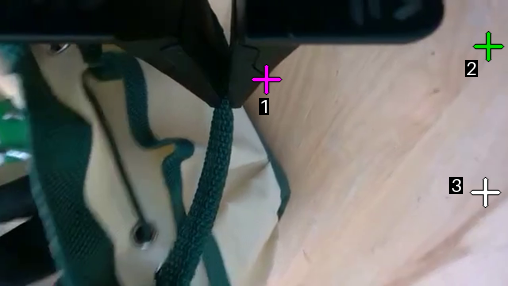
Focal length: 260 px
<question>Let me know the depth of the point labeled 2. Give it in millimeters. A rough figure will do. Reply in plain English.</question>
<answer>The camera is 115 millimeters from the point labeled 2.</answer>
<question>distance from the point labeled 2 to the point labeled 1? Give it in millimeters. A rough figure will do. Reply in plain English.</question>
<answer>Around 113 millimeters, point to point.</answer>
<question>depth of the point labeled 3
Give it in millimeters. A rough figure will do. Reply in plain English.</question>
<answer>I'd say 136 millimeters.</answer>
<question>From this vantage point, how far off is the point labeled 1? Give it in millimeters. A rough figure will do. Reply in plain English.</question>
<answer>It's roughly 172 millimeters from the lens.</answer>
